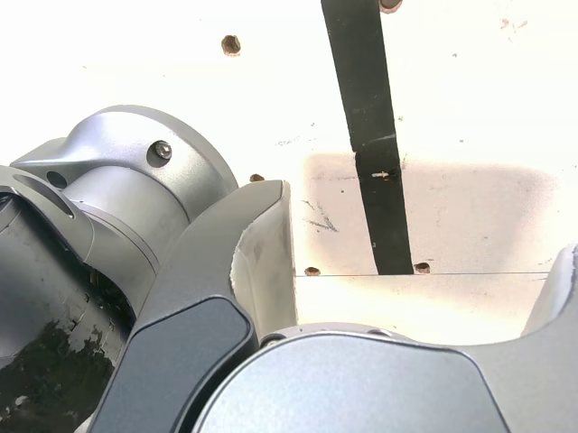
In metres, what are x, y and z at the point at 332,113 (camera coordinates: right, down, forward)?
(0.020, -0.046, 0.155)

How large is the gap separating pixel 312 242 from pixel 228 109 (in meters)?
0.087

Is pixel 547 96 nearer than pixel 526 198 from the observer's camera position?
Yes

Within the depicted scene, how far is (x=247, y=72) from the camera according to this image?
0.152 m

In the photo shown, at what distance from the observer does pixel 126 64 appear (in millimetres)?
163

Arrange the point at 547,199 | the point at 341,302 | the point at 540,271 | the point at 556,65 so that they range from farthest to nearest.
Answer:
the point at 341,302 > the point at 540,271 > the point at 547,199 > the point at 556,65

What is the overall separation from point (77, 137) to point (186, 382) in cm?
16.3

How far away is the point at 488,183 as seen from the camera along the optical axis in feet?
0.517

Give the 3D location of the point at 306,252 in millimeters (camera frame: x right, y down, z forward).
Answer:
(12, 21, 212)

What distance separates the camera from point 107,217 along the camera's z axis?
149 mm

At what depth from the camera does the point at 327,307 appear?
239mm

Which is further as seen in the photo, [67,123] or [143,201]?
[67,123]

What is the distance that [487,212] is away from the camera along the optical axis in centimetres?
16.7

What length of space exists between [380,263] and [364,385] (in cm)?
15.6

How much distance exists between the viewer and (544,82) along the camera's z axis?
12.8 cm

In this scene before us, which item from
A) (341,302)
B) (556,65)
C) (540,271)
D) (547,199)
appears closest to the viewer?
(556,65)

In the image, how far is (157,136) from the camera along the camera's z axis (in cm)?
16.8

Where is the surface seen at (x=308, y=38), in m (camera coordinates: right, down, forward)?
(0.009, -0.070, 0.138)

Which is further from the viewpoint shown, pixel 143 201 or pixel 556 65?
pixel 143 201

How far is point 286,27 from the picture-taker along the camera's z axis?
0.138 m

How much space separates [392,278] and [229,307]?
0.513 ft

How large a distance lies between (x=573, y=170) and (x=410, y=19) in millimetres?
93

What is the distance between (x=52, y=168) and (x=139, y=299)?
8.5 cm
